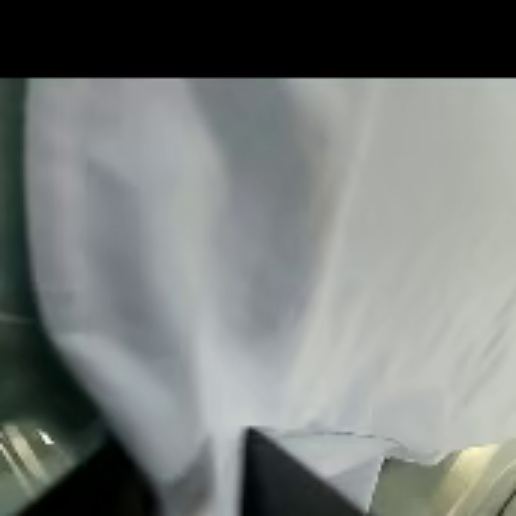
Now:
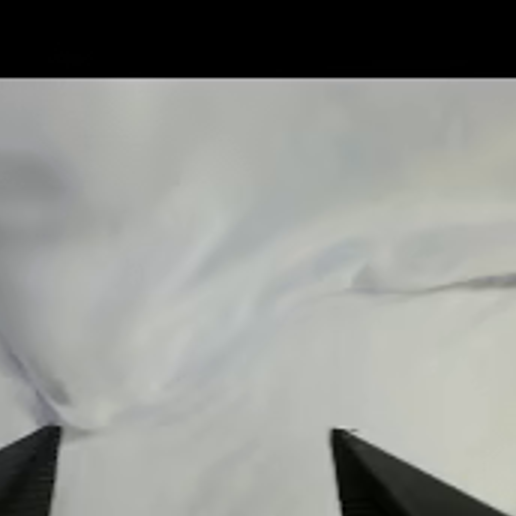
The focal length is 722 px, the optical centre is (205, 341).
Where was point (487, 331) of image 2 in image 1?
out of view
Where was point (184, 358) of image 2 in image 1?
out of view
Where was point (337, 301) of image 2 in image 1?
out of view
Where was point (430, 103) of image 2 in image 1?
out of view
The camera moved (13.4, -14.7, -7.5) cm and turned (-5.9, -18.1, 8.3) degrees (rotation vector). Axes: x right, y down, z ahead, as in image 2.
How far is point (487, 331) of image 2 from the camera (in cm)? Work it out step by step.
Same point in image 1: out of view, so can't triangulate
Depth ≈ 35.8 cm
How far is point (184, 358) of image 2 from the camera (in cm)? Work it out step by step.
Same point in image 1: out of view, so can't triangulate
Depth ≈ 24.5 cm
